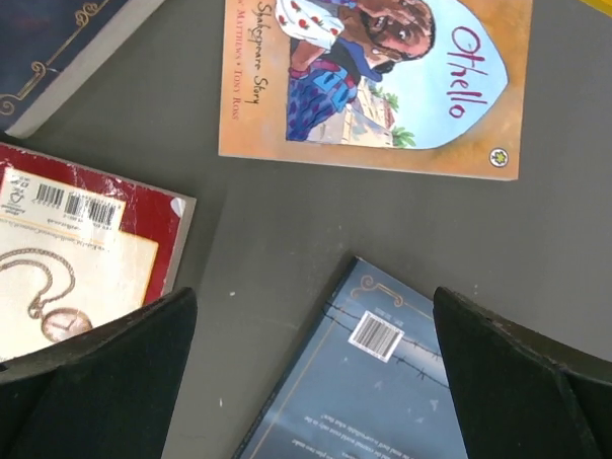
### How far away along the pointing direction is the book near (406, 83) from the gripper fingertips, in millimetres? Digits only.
157

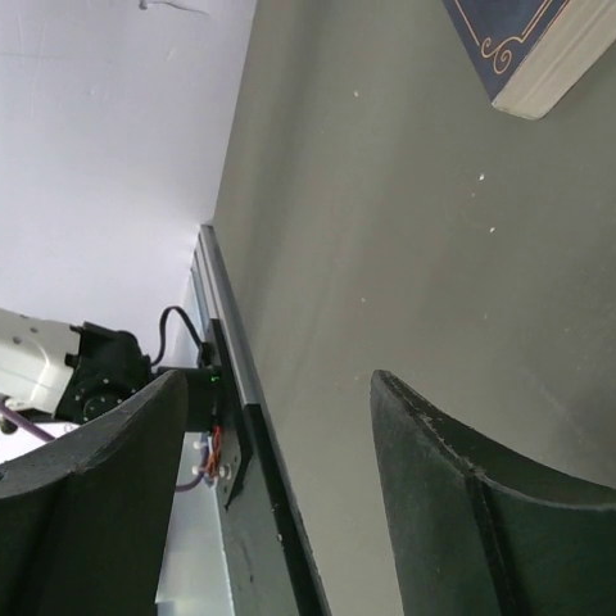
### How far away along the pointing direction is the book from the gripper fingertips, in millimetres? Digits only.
62

